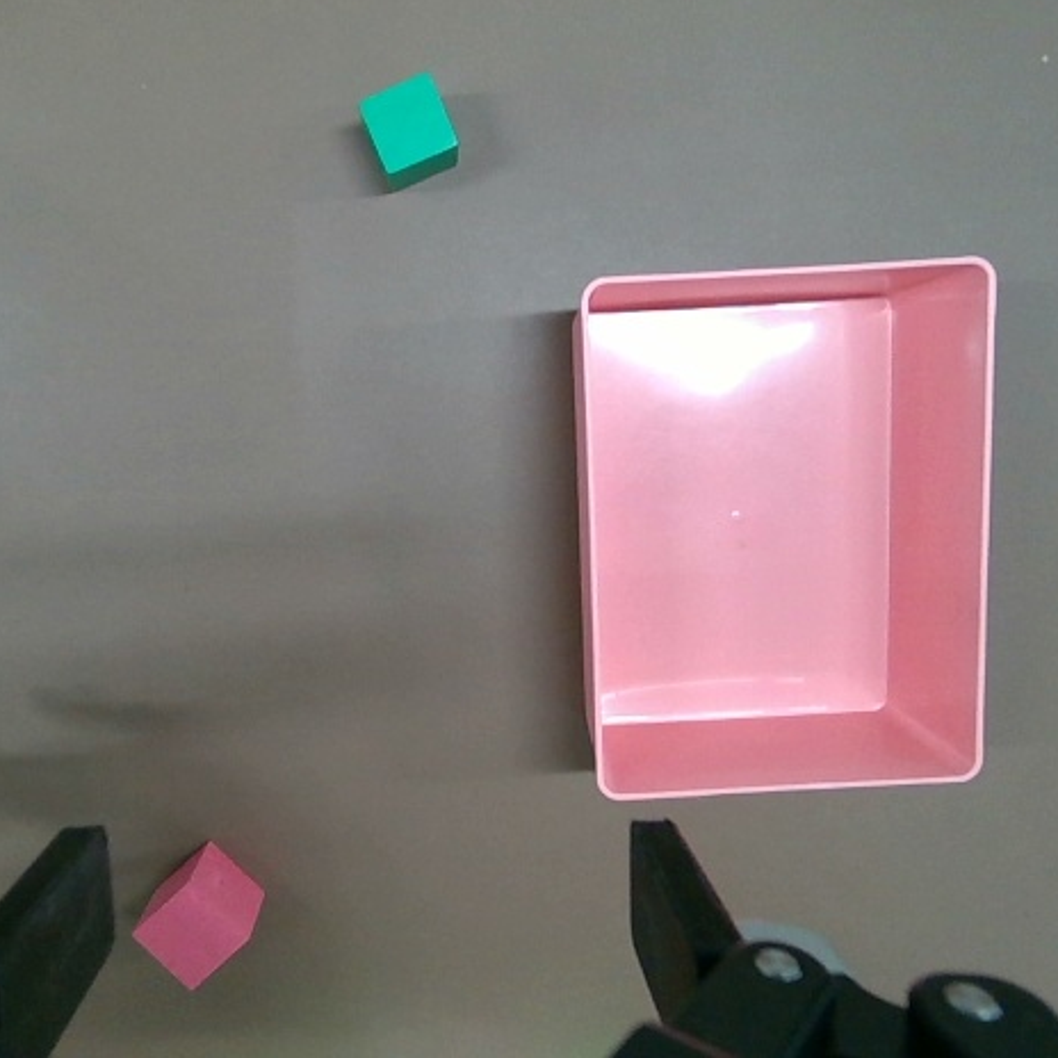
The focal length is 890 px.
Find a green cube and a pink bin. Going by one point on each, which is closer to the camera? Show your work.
Green cube: pixel (407, 117), depth ≈ 56.0 cm
Pink bin: pixel (785, 425), depth ≈ 62.0 cm
Depths: 56.0 < 62.0
Closer: green cube
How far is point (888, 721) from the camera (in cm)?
62.8
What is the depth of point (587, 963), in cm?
67.9
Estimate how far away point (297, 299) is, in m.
0.61
